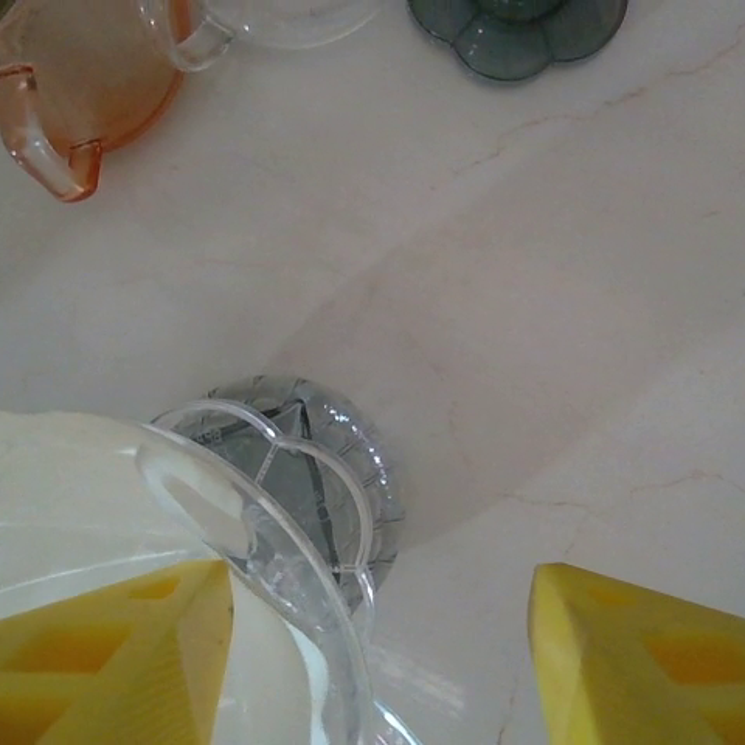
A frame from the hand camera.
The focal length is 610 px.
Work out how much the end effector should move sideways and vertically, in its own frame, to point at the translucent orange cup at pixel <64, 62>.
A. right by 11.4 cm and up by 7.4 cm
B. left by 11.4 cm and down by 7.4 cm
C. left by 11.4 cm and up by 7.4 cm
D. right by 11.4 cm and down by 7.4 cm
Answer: C. left by 11.4 cm and up by 7.4 cm
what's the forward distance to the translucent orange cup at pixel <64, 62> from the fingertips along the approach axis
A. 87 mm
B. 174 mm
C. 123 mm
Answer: B. 174 mm
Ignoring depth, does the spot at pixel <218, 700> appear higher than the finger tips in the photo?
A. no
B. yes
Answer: A. no
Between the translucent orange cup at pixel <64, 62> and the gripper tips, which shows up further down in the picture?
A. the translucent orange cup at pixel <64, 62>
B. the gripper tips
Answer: B. the gripper tips
